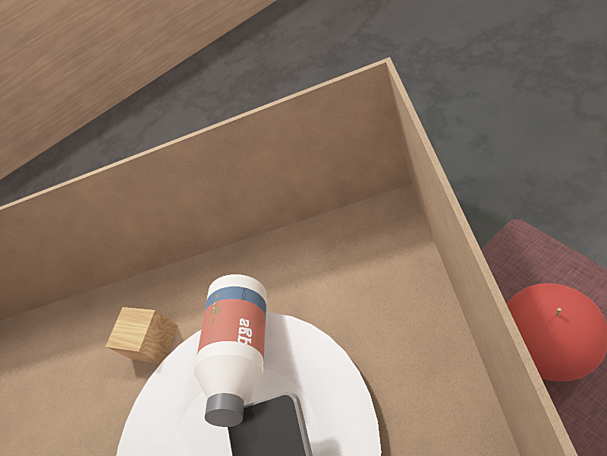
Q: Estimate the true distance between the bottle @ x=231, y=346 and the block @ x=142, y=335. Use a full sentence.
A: The real-world distance between the bottle @ x=231, y=346 and the block @ x=142, y=335 is approximately 13.7 centimeters.
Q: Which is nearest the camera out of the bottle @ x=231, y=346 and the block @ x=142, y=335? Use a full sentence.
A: In this photo, of the bottle @ x=231, y=346 and the block @ x=142, y=335, the one closer to the camera is the bottle.
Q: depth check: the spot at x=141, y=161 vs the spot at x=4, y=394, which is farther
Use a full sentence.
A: Of the pair the spot at x=141, y=161 and the spot at x=4, y=394, the one farther out is the spot at x=4, y=394.
